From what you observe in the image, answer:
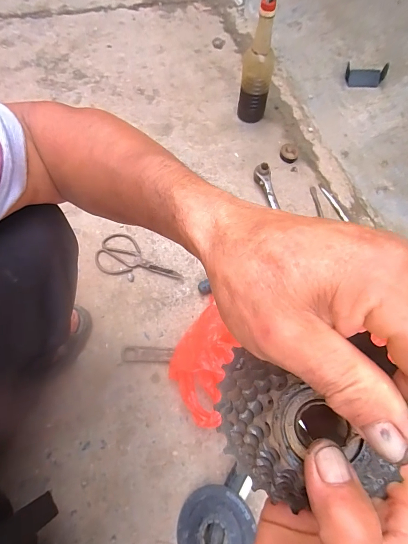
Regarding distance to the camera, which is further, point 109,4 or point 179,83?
point 109,4

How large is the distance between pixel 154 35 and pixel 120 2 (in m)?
0.215

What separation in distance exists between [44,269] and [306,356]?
8.91 inches

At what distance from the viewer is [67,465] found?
548 mm

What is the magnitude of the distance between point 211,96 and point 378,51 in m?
0.488

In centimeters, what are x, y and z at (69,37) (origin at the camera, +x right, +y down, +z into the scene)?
(-45.1, -78.5, 105.5)

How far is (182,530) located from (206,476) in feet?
0.278

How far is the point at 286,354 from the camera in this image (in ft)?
0.410

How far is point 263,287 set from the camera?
12.8 centimetres

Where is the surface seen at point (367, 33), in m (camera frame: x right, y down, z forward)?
(0.491, -0.715, 0.945)

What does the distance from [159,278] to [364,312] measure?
60.8cm

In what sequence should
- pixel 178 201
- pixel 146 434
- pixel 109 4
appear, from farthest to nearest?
pixel 109 4
pixel 146 434
pixel 178 201

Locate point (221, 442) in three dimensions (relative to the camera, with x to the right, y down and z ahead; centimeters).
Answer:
(3.1, 30.8, 56.8)

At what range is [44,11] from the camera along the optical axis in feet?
3.614

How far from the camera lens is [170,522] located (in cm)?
52.2

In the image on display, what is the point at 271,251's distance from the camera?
5.10 inches

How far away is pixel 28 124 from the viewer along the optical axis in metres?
0.260

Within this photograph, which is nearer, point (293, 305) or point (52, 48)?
point (293, 305)

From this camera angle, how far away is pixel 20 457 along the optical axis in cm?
55.1

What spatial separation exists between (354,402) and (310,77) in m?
1.083

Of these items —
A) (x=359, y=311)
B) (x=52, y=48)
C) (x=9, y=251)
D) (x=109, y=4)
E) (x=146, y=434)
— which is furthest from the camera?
(x=109, y=4)

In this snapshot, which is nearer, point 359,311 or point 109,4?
point 359,311

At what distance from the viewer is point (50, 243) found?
26.7cm
